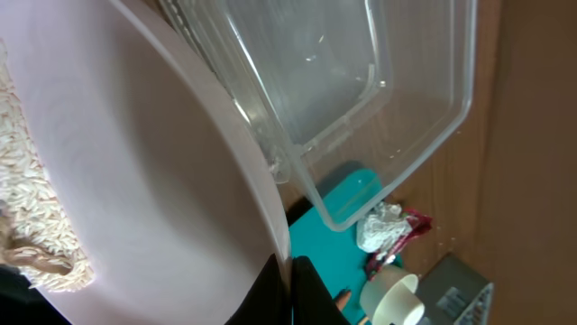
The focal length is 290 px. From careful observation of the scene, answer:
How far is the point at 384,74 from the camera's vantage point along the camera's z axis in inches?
13.70

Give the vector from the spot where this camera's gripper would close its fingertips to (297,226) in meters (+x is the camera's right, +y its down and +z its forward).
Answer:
(0.011, 0.042, 0.261)

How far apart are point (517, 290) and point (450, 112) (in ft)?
2.582

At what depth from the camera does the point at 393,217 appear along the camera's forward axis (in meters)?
0.408

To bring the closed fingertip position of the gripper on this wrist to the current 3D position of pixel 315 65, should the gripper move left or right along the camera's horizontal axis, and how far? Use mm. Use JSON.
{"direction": "right", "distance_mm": 26}

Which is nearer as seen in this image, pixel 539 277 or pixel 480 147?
pixel 480 147

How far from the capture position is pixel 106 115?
0.116 meters

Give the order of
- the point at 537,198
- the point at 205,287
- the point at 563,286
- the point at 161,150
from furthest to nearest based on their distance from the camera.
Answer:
1. the point at 563,286
2. the point at 537,198
3. the point at 205,287
4. the point at 161,150

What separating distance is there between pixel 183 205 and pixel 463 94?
263 mm

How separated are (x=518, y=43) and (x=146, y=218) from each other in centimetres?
56.2

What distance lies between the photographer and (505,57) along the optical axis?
0.472 m

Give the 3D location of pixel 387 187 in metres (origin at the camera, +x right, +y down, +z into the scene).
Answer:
(0.088, 0.022, 0.264)

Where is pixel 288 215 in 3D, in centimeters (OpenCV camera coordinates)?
(-0.2, 6.2, 35.2)

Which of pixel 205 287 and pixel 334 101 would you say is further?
pixel 334 101

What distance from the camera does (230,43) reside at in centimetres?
23.7

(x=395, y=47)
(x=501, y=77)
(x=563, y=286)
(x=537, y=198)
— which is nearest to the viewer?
(x=395, y=47)

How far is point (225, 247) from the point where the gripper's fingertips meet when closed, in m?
0.037

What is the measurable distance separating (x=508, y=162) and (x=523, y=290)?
0.425 m

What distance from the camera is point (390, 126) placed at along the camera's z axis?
39.7 cm

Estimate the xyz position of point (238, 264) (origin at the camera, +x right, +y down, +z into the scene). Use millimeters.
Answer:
(-22, 43, 123)

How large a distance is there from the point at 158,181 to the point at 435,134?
9.97 inches

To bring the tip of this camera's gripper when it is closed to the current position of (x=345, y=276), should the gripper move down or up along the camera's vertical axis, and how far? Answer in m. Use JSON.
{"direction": "down", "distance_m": 0.153}

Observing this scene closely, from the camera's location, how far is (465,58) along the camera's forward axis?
0.248 m

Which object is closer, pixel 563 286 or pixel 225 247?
pixel 225 247

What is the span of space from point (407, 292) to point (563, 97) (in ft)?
1.284

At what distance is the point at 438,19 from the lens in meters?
0.250

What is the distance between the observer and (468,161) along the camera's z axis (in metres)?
0.579
